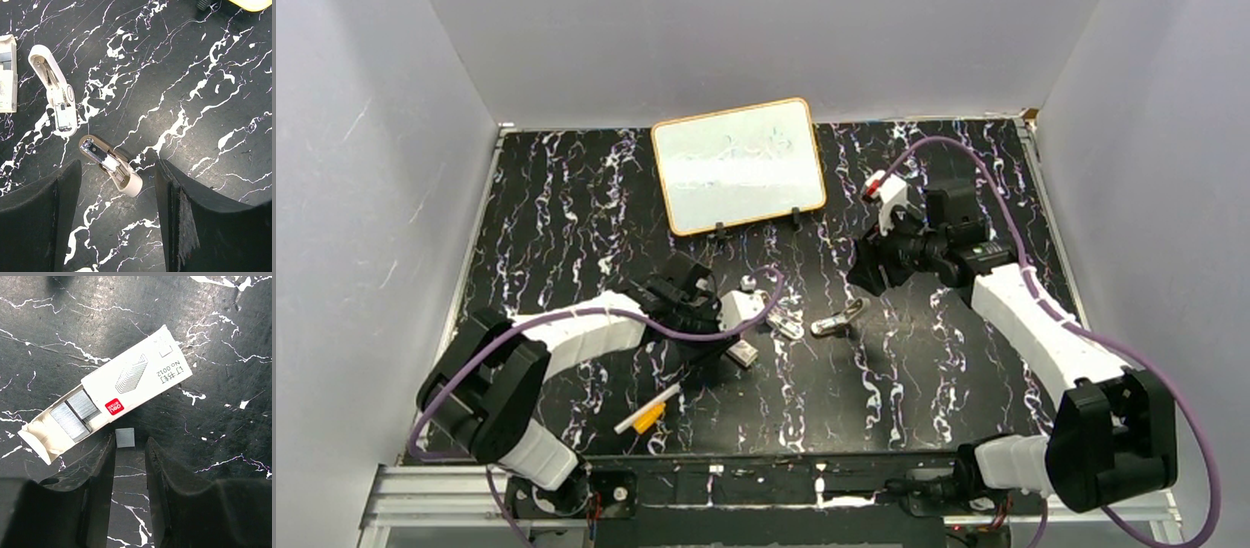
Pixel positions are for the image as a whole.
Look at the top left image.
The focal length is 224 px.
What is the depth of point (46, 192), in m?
0.087
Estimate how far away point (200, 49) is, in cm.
28.0
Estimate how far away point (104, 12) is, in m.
0.300
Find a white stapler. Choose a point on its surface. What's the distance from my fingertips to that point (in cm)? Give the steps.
Where the fingertips would meet: pixel (118, 163), depth ≈ 14.9 cm
White stapler: pixel (56, 90), depth ≈ 28.1 cm
Ahead = object depth - fingertip depth = 28.1 - 14.9 = 13.2 cm
Right of the fingertips ≈ -8.5 cm
Down from the fingertips ≈ -7.6 cm
Straight-line distance = sqrt(ahead^2 + right^2 + down^2) = sqrt(13.2^2 + (-8.5)^2 + (-7.6)^2) = 17.4 cm
